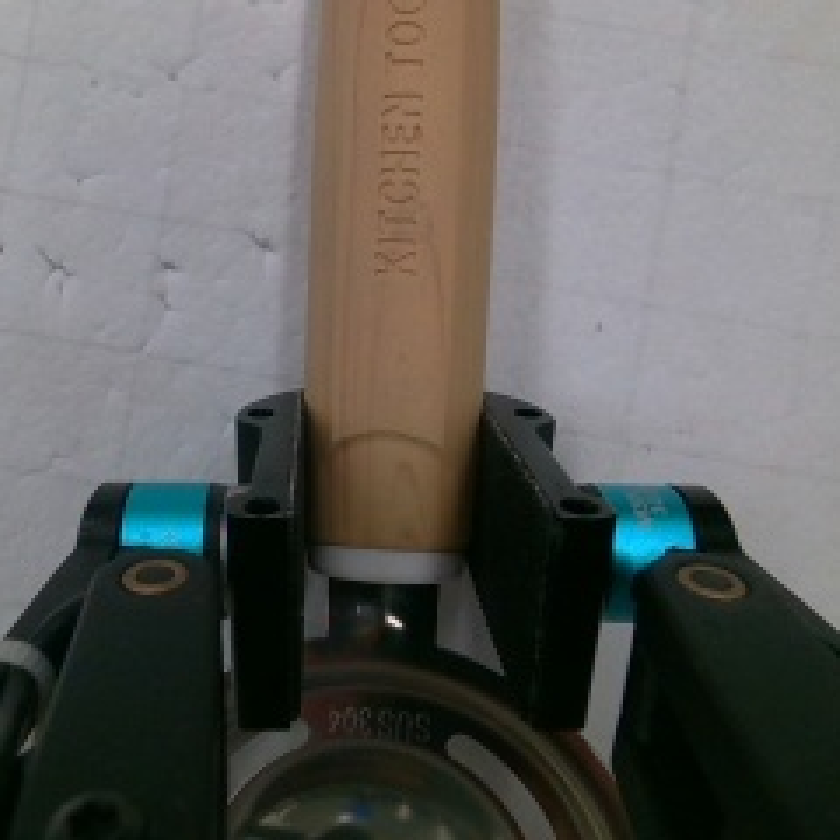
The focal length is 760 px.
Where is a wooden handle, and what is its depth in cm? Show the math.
Position in the image: (400, 225)
Opposite edges: (311, 276), (489, 282)
Span in pixels = √((489 − 311)² + (282 − 276)²) = 178 px
Actual span ≈ 2.0 cm
Depth = focal length × actual span ÷ span in pixels = 760 × 2.0 ÷ 178 = 8.5 cm
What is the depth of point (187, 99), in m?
0.110
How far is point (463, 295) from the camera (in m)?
0.083
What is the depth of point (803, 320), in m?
0.111
